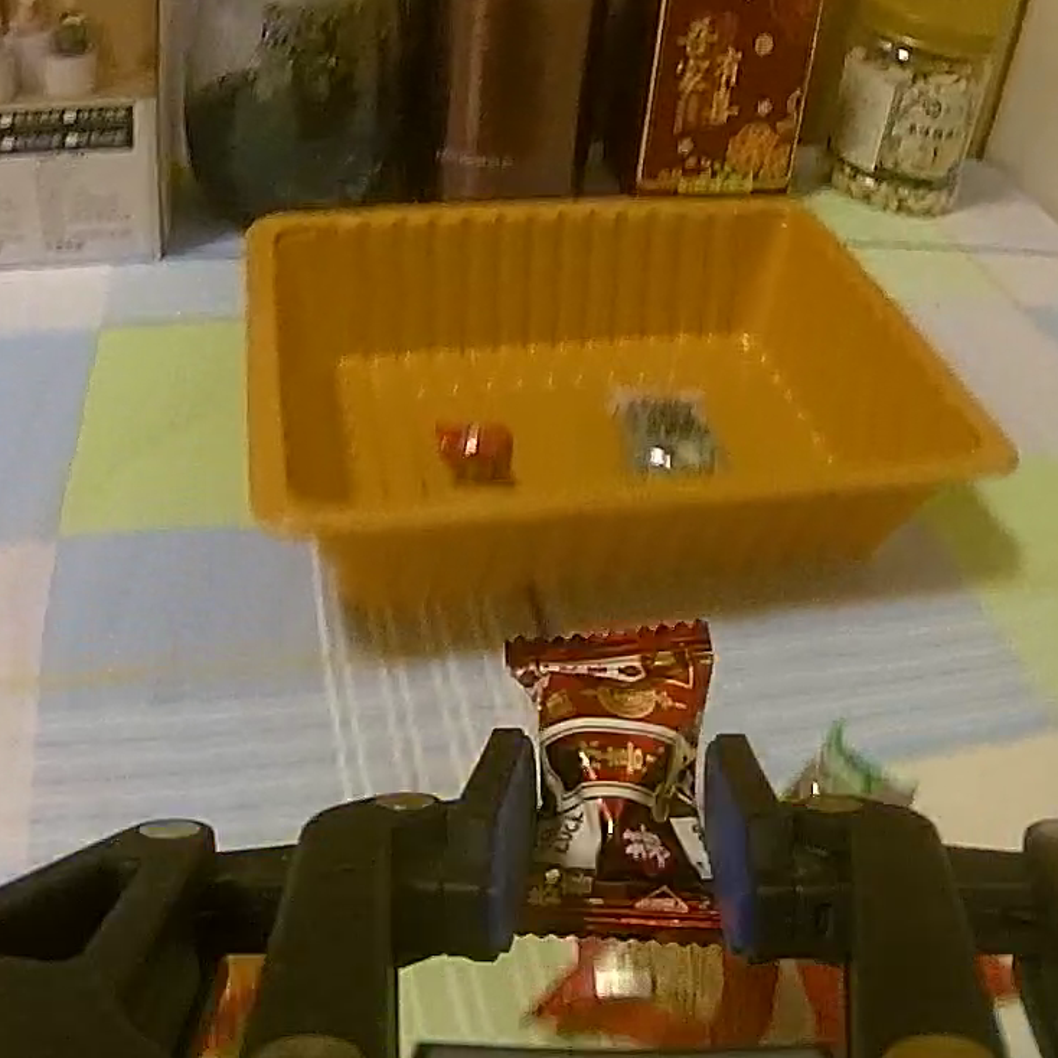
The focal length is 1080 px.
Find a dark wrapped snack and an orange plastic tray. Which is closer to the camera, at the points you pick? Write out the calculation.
Dark wrapped snack: pixel (669, 434), depth ~ 42.8 cm
Orange plastic tray: pixel (626, 250), depth ~ 49.7 cm
Comparison: 42.8 < 49.7
Closer to the camera: dark wrapped snack
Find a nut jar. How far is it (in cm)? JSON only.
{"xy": [914, 103], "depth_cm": 63.9}
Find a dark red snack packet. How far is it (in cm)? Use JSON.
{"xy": [614, 737], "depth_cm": 15.2}
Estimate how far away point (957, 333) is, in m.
0.58
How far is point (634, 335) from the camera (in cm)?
51.8
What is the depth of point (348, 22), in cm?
49.7
